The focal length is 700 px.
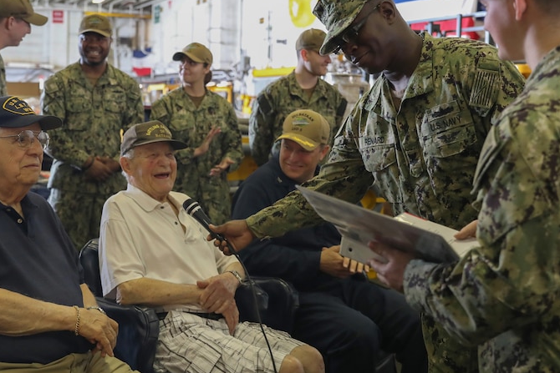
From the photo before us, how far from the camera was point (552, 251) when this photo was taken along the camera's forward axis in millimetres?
1137

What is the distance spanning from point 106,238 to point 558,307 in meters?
1.81

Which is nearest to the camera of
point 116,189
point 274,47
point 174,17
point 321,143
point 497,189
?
point 497,189

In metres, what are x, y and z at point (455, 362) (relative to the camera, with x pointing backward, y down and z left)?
(-1.92, 0.48, -0.47)

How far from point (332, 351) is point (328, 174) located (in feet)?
3.01

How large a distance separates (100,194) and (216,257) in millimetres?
1462

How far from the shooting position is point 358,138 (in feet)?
7.45

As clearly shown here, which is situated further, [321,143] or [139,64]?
[139,64]

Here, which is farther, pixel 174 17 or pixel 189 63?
pixel 174 17

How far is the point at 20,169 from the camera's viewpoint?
2286mm

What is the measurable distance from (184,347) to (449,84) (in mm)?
1270

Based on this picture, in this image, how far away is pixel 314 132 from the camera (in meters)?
3.27

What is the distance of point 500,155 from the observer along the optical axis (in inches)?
46.5

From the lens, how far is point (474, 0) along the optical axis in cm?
804

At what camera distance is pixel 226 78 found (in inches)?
592

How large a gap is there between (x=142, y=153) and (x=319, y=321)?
1017 mm

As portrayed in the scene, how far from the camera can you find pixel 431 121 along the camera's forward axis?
1979 millimetres

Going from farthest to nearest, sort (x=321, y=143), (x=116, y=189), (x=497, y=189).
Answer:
1. (x=116, y=189)
2. (x=321, y=143)
3. (x=497, y=189)

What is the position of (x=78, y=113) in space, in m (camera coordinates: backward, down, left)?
(-4.12, -0.43, 1.19)

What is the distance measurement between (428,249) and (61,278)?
1.39m

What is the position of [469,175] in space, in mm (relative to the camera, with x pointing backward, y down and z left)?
(-1958, -30, -522)

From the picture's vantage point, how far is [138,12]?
2221 centimetres

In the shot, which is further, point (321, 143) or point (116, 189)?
point (116, 189)
